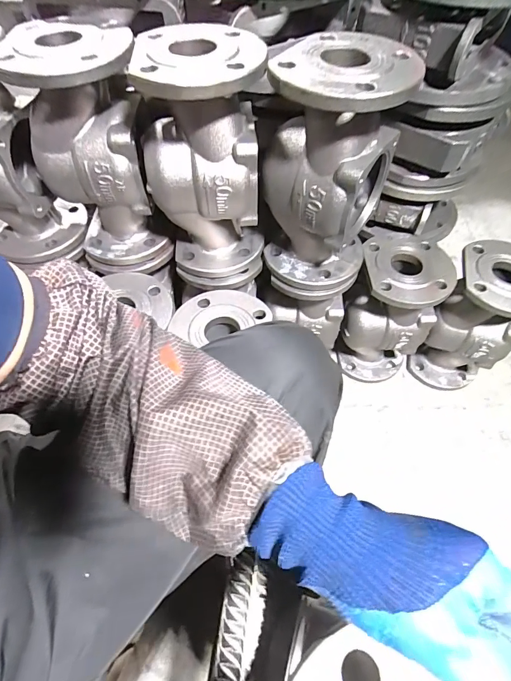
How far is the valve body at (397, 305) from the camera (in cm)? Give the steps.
Edges: (411, 235), (365, 382)
True size ≈ 29.6 cm
Size in pixels = √((411 − 365)² + (382 − 235)²) = 154 px
Focal length ≈ 360 px
Depth = focal length × true size ÷ size in pixels = 360 × 29.6 ÷ 154 = 69.2 cm
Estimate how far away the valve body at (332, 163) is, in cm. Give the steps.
Edges: (373, 35), (293, 258)
True size ≈ 30.9 cm
Size in pixels = √((373 − 293)² + (258 − 35)²) = 237 px
Depth = focal length × true size ÷ size in pixels = 360 × 30.9 ÷ 237 = 46.9 cm
